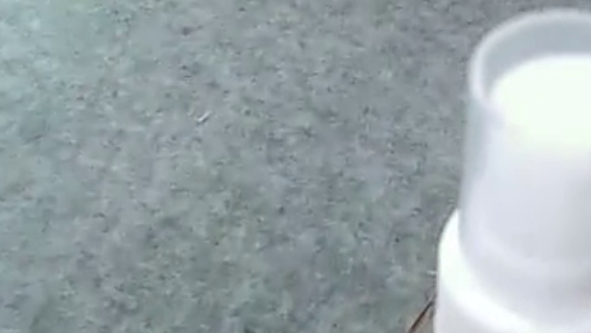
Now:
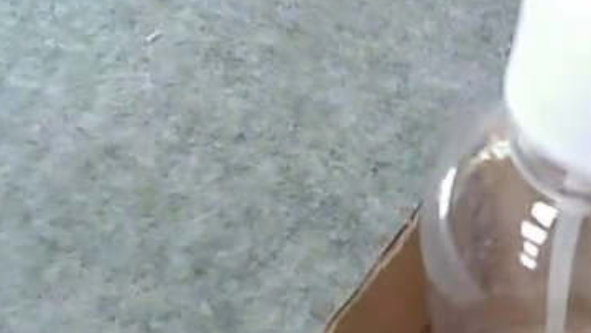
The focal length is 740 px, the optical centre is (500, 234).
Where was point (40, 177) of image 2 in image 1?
[109, 246]
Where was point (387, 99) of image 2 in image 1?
[409, 176]
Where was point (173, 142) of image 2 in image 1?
[223, 215]
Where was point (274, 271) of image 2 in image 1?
[311, 331]
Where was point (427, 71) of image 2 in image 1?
[443, 151]
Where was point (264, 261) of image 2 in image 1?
[303, 322]
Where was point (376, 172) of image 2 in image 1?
[399, 242]
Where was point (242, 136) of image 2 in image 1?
[283, 209]
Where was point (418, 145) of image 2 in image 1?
[435, 218]
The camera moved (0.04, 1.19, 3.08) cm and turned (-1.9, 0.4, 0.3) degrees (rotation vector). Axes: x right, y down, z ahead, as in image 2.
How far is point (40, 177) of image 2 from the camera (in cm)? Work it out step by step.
In image 1: (109, 246)
Lens distortion: small
Corrected for the turn = (109, 246) rotated by (1.9, -0.4, -0.3) degrees = (102, 224)
Shift in x = 102 - 40 = 62 px
Pixels from centre = 102 - 500 = -398 px
Depth = (focal length · move right - pixels from centre · move ahead) / shift = (740 · 0.04 - (-398) · 3.08) / 62 = (29.6 - (-1225.84)) / 62 = 1255.44 / 62 = 20.2 cm
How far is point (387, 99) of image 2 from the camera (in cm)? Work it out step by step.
In image 1: (409, 176)
Lens distortion: small
Corrected for the turn = (409, 176) rotated by (1.9, -0.4, -0.3) degrees = (403, 152)
Shift in y = 152 - 99 = 53 px
Pixels from centre = 152 - 234 = -82 px
Depth = (focal length · move down - pixels from centre · move ahead) / shift = (740 · 1.19 - (-82) · 3.08) / 53 = (880.6 - (-252.56)) / 53 = 1133.16 / 53 = 21.4 cm
